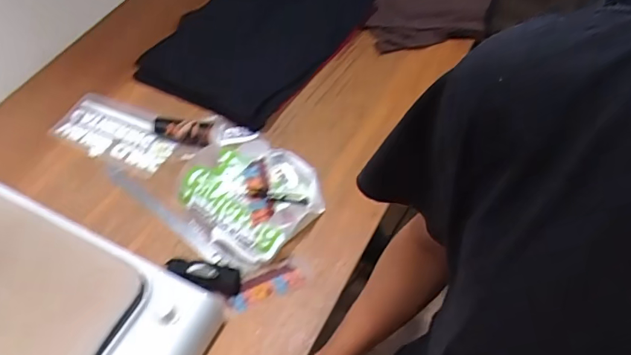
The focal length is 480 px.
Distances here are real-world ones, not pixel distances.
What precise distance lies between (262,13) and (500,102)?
0.916 meters

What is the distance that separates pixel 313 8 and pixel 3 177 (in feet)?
2.621

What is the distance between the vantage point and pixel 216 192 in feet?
2.909

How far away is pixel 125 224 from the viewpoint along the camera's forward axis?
929 millimetres

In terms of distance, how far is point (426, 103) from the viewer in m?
0.347

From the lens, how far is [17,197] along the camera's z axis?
2.750ft

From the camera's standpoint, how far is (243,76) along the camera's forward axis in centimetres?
131.2

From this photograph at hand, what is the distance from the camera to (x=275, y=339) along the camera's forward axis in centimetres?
77.6

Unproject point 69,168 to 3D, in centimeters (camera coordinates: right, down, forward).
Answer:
(-49.5, -1.8, 96.2)

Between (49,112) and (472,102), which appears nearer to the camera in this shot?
(472,102)

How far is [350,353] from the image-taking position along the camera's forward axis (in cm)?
59.1

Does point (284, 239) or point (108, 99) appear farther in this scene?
point (108, 99)

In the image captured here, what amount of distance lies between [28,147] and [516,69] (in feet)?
3.695

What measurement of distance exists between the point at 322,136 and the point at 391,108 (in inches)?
6.78

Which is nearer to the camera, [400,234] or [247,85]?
[400,234]

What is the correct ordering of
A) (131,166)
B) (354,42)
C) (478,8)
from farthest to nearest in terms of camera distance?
(478,8) > (354,42) > (131,166)

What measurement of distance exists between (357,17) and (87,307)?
910mm

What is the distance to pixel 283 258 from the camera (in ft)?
2.781

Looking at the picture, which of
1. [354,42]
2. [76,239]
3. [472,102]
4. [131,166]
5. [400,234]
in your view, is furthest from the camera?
[354,42]

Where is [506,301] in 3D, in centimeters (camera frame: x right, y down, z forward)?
(11.2, 7.3, 28.1)

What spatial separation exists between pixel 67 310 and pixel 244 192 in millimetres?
342

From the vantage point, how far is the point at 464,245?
12.46 inches

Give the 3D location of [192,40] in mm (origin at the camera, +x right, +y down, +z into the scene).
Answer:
(-306, -340, 1185)
